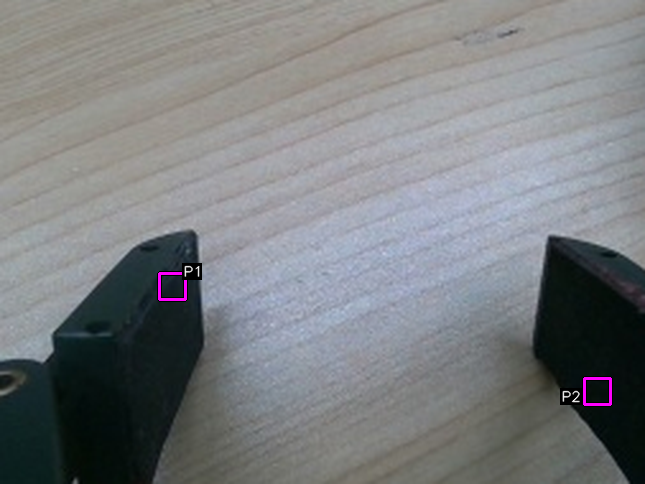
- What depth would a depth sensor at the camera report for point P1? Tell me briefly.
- About 82 mm from the camera.
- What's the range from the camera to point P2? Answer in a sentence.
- The camera is 95 mm from point P2.
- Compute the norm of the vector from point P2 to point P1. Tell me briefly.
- Straight line: 73 mm.
